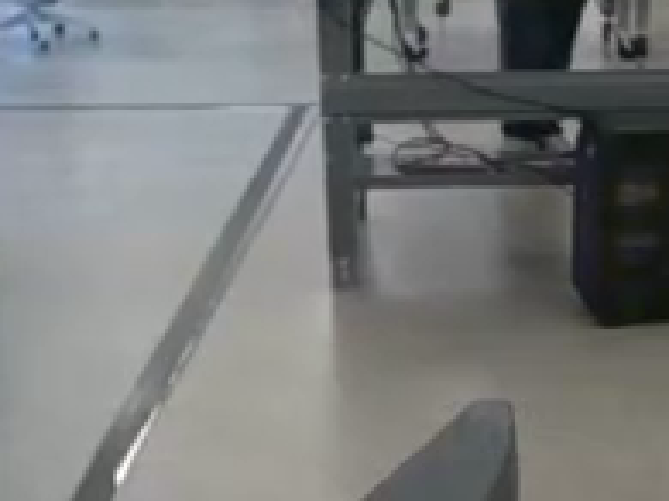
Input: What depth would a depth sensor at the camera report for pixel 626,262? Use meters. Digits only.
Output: 2.23
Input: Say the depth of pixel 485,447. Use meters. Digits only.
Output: 0.09
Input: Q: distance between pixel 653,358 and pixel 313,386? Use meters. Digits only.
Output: 0.66
